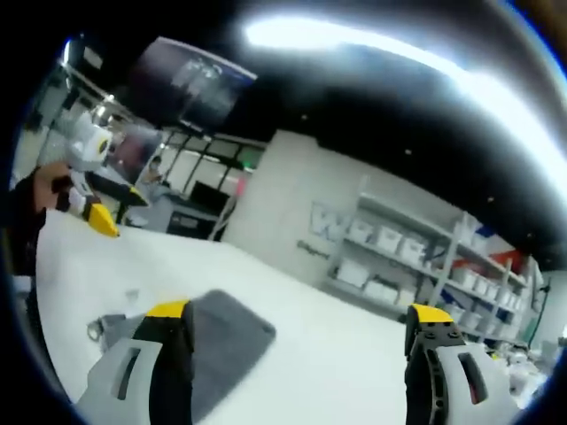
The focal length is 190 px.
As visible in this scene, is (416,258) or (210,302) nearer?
(210,302)

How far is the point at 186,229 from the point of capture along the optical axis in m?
2.45

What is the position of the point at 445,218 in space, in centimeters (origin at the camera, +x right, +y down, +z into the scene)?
(284.1, -5.0, 273.9)

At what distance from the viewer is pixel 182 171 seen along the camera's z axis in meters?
4.76

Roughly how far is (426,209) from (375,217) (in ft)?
3.71

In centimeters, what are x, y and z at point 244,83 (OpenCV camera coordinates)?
(-21.0, -57.6, 61.6)

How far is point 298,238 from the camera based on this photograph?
3313mm

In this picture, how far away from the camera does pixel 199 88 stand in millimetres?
539

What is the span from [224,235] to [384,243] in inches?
114.13

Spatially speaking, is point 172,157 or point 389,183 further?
point 172,157

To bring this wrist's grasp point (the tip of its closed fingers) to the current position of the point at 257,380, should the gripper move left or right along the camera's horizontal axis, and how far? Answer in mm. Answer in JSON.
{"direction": "left", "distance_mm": 74}

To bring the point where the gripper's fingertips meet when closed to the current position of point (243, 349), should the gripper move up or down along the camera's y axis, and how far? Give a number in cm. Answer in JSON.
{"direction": "down", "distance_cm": 19.2}

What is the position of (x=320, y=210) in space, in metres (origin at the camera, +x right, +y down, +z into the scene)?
(0.450, -0.189, 3.339)

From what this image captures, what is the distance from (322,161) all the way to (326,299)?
9.739 ft

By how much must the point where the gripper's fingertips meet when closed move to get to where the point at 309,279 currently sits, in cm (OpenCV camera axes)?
(23.9, 94.8, 299.4)

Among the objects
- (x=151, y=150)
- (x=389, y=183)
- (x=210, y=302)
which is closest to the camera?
(x=210, y=302)

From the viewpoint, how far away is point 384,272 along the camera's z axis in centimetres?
275.1

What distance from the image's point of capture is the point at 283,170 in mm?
3622

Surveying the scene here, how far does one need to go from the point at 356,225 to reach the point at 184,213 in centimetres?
245.7

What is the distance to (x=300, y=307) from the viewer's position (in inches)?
27.23

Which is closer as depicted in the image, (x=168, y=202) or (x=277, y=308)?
(x=277, y=308)

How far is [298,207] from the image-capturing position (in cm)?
342.5

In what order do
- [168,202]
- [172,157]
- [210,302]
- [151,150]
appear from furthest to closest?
[172,157]
[168,202]
[151,150]
[210,302]

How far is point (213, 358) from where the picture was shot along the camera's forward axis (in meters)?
0.23

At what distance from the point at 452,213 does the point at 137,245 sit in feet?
13.78

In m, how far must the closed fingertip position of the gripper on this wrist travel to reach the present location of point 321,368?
0.34

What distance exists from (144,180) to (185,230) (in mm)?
1385
